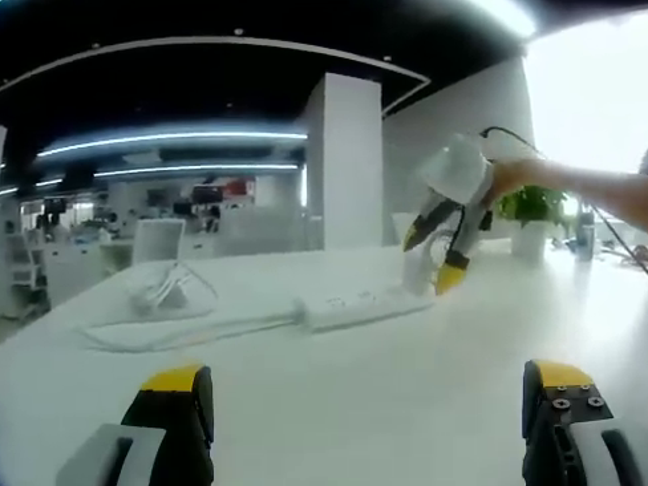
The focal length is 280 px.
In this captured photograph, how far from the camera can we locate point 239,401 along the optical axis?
19.0 cm

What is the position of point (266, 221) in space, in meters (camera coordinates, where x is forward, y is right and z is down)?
(1.275, -0.267, -0.099)

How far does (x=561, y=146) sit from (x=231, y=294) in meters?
2.448

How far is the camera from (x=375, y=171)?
3.309m

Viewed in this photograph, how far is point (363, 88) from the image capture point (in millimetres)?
3114

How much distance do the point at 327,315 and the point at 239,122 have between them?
4.510 metres

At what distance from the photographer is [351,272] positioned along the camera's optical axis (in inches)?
23.12

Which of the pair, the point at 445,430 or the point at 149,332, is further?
the point at 149,332

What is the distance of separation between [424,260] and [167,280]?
1.320ft

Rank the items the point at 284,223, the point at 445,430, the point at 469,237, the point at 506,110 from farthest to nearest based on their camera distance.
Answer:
1. the point at 506,110
2. the point at 284,223
3. the point at 469,237
4. the point at 445,430

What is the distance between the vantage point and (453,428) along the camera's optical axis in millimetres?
146

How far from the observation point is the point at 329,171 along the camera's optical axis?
3.157 m

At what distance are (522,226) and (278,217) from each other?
101.6 centimetres

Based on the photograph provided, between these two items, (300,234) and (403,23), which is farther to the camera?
(403,23)

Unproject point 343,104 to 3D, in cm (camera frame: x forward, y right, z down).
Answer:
(308.4, 19.4, -166.1)

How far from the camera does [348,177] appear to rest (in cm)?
322.7

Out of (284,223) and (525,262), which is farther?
(284,223)

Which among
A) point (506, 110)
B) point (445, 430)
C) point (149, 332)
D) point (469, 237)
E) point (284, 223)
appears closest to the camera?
point (445, 430)

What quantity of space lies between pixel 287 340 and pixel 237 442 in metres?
0.162

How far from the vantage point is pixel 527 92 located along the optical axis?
5.689 feet

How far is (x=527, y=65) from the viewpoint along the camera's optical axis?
1670 mm

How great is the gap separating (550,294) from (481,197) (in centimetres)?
27.0

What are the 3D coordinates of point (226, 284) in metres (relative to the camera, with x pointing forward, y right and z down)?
(0.501, -0.183, 0.078)
